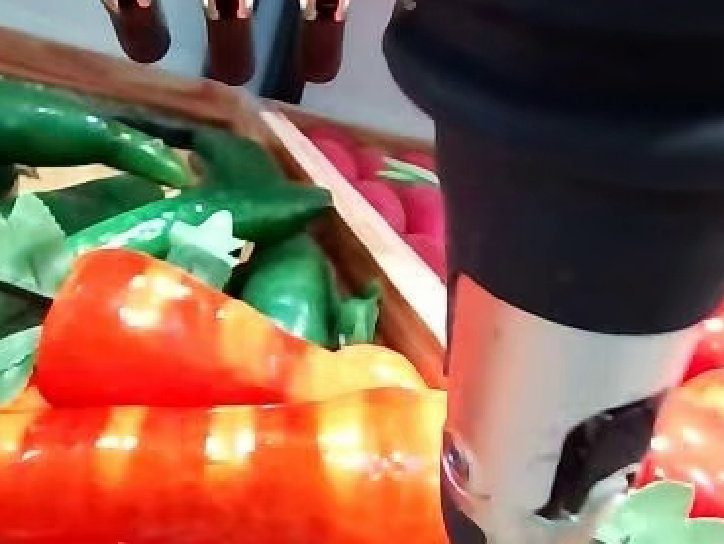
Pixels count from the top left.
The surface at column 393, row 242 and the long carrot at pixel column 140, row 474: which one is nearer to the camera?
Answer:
The long carrot at pixel column 140, row 474
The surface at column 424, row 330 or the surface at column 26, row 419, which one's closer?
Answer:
The surface at column 26, row 419
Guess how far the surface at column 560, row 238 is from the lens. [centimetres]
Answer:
About 6.4 centimetres
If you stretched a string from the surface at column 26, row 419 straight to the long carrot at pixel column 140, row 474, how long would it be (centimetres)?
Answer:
About 2.8 centimetres
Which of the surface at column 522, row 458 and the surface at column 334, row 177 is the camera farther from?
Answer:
The surface at column 334, row 177
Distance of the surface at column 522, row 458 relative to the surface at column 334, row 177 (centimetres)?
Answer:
About 29.3 centimetres
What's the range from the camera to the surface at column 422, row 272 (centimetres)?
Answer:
About 28.3 centimetres
